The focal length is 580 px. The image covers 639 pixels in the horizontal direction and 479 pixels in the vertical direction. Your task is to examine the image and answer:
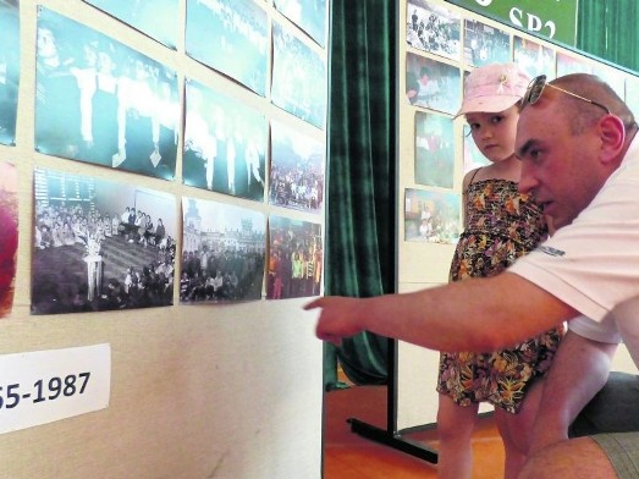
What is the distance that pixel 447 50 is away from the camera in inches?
77.0

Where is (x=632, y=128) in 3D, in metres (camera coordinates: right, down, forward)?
(0.52, -0.18, 0.95)

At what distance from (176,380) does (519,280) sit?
0.54 metres

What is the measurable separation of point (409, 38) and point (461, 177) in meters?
0.50

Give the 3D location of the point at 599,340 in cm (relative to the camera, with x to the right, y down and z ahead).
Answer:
(57, 20, 116)

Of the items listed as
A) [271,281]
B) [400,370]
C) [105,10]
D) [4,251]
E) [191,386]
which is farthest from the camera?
[400,370]

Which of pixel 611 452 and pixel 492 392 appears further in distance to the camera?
pixel 492 392

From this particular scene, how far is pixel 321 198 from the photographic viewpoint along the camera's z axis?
1350 millimetres

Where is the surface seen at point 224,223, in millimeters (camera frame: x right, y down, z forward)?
(-162, -28, 989)

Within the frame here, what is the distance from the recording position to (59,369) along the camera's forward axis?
703 mm

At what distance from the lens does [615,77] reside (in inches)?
100

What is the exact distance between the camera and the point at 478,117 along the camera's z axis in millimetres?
1455

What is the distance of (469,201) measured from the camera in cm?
146

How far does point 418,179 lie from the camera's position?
191 centimetres

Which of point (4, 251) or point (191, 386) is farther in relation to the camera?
point (191, 386)

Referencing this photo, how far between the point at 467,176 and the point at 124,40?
3.46 feet

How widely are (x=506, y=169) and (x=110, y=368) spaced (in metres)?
1.03

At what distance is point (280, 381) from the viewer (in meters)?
1.19

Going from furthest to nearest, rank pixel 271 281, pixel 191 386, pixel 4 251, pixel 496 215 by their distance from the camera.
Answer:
pixel 496 215, pixel 271 281, pixel 191 386, pixel 4 251

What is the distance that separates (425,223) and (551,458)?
124cm

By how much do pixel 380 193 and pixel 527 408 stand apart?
1.54 meters

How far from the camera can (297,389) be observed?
1.26m

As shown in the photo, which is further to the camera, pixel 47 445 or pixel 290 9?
pixel 290 9
